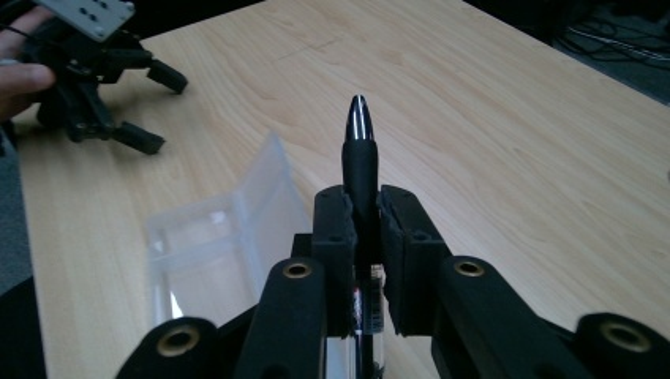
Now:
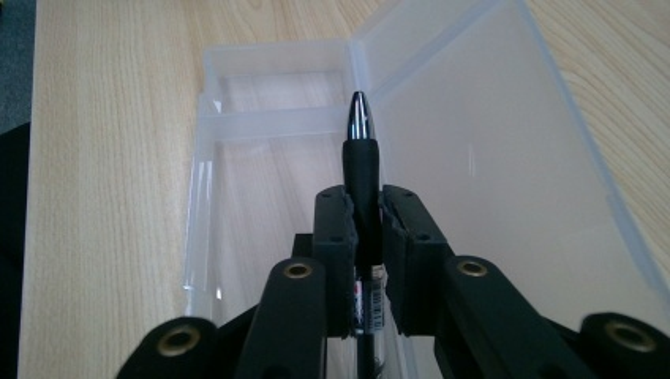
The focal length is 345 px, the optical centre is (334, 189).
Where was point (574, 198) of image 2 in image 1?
hidden
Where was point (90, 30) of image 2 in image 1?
[67, 220]
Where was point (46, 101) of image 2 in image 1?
[45, 276]
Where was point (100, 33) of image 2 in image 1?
[74, 220]
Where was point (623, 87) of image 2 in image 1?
[403, 176]
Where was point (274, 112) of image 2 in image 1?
[196, 246]
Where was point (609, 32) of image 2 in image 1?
[393, 143]
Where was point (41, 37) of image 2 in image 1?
[33, 232]
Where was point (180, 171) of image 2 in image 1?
[143, 298]
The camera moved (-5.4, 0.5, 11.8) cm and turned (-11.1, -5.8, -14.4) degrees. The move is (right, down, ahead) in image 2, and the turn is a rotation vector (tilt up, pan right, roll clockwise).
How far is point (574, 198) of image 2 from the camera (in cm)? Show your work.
Match in image 1: hidden, so can't triangulate
Depth by eye ≈ 15.8 cm
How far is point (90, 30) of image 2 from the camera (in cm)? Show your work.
Match in image 1: (67, 220)
Lens distortion: small
Without the rotation = (67, 220) rotated by (11.1, 5.8, 14.4) degrees = (123, 94)
Disparity in y = 94 - 30 = 64 px
Pixels from centre = 94 - 189 = -95 px
Depth = (focal length × move down - pixels from centre × move ahead) / disparity = (345 × 0.5 - (-95) × 11.8) / 64 = (172.5 - (-1121)) / 64 = 1293.5 / 64 = 20.2 cm
